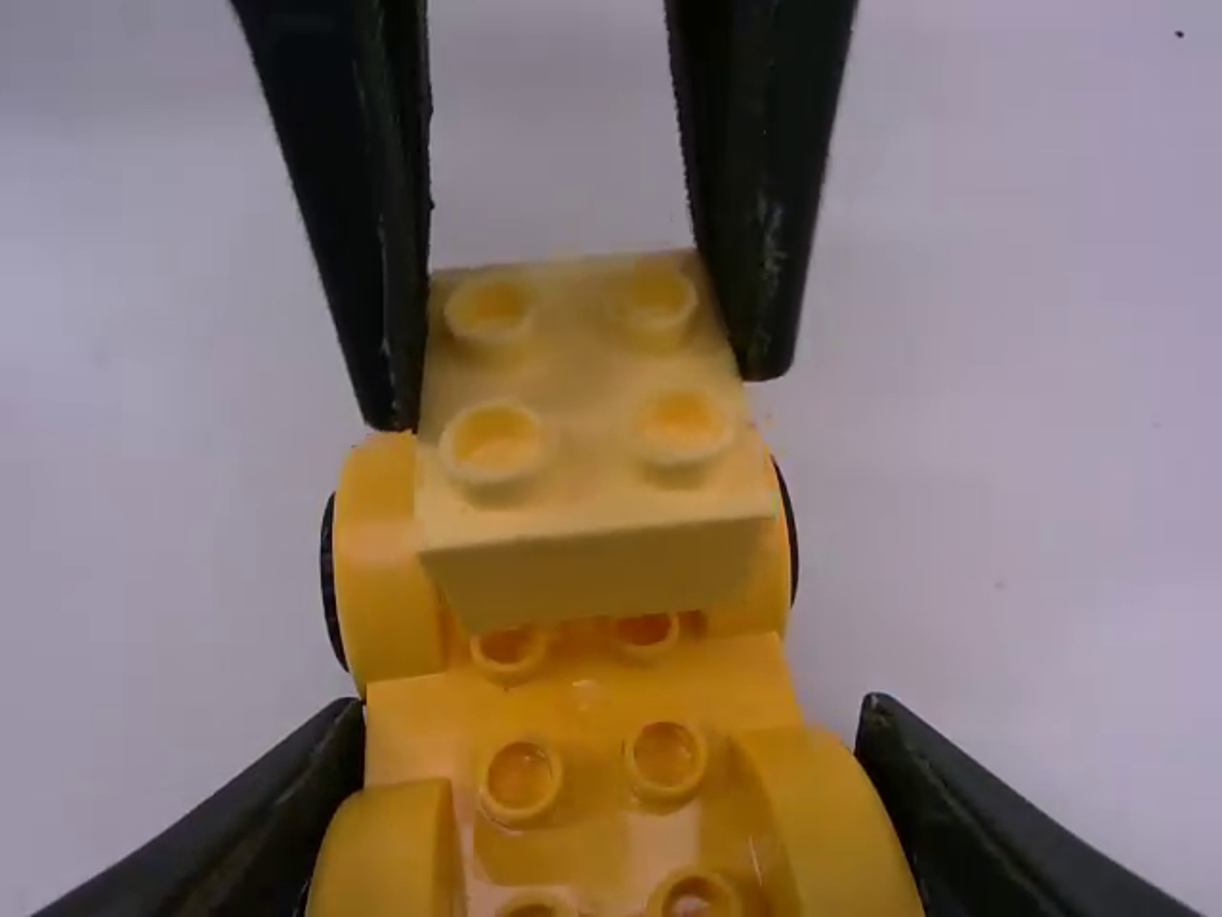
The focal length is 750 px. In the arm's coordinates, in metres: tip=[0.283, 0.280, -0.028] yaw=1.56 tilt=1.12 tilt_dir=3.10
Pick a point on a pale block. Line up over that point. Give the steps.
Pale block: pixel (583, 430)
Spot straight below the gripper: (618, 742)
Error right in the picture ≈ -0.005 m
Error up in the picture ≈ 0.016 m
Picture right, in the arm's axes = (cos(yaw), sin(yaw)) = (cos(1.56), sin(1.56)) = (0.011, 1.000)
Picture up, in the arm's axes = (-sin(yaw), cos(yaw)) = (-1.000, 0.011)
Move = error right × picture right + error up × picture up = -0.005 × (0.011, 1.000) + 0.016 × (-1.000, 0.011) = (-0.016, -0.005) m
New position = tip + move = (0.283, 0.280) + (-0.016, -0.005) = (0.267, 0.275) m
Length of the move = √((-0.016)² + (-0.005)²) = 0.017 m
Lined up before the move (within 0.02 m)? 0.017 < 0.02, so yes
